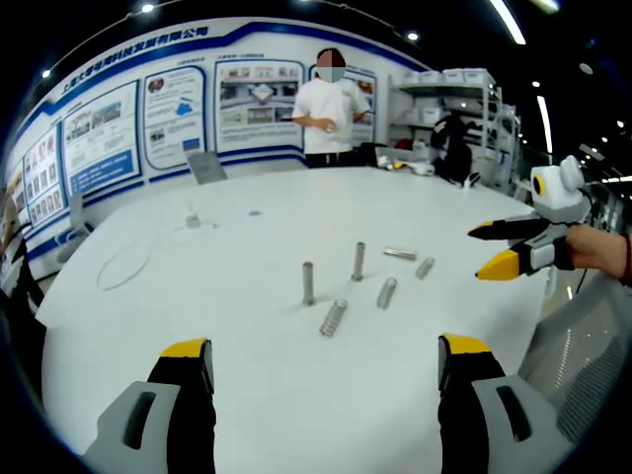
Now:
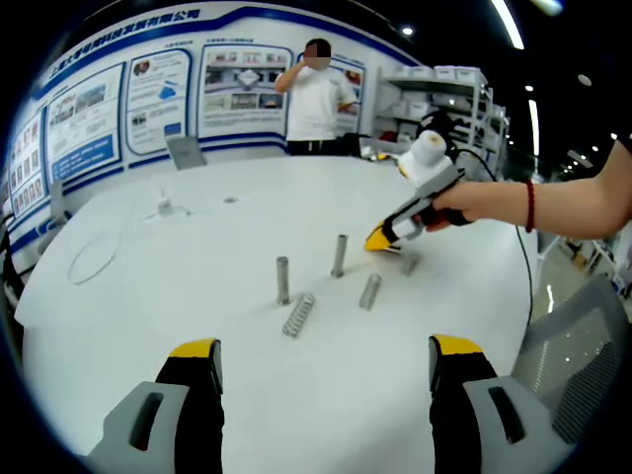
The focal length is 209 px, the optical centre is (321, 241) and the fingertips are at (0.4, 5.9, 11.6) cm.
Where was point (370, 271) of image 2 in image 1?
[387, 274]
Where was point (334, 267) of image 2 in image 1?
[354, 272]
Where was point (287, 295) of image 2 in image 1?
[312, 297]
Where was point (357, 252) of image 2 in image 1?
[375, 258]
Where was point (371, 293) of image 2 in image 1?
[388, 295]
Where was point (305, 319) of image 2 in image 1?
[339, 321]
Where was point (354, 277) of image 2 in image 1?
[372, 281]
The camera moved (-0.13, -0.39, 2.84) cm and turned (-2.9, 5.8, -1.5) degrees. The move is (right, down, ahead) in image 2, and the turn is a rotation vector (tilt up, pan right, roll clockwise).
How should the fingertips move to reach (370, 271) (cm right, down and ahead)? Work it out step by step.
In image 1: (387, 274)
Lens distortion: small
Without the rotation = (387, 274) rotated by (2.9, -5.8, 1.5) degrees = (363, 264)
Shift in x = 363 - 370 = -7 px, too small to triangulate
Estimated depth ≈ 29.1 cm
Right of the camera ≈ 7.0 cm
Down from the camera ≈ 4.2 cm
From the fingertips = (right, down, depth) - fingertips = (7.0, 4.2, 29.1) - (0.4, 5.9, 11.6) = (6.6, -1.7, 17.5) cm
Is that point where the fingertips would close? no
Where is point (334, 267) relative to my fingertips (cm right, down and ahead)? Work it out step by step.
In image 1: (354, 272)
Lens distortion: small
Without the rotation = (354, 272) rotated by (2.9, -5.8, 1.5) degrees = (332, 262)
Shift in y = 262 - 267 = -5 px, too small to triangulate
Estimated depth ≈ 27.0 cm
Right of the camera = (x - centre x) · depth / focal length = (334 - 321) · 27.0 / 209 = 1.7 cm
Down from the camera = (y - centre y) · depth / focal length = (267 - 241) · 27.0 / 209 = 3.4 cm
From the fingertips = (right, down, depth) - fingertips = (1.7, 3.4, 27.0) - (0.4, 5.9, 11.6) = (1.3, -2.5, 15.4) cm
Is that point where the fingertips would close? no
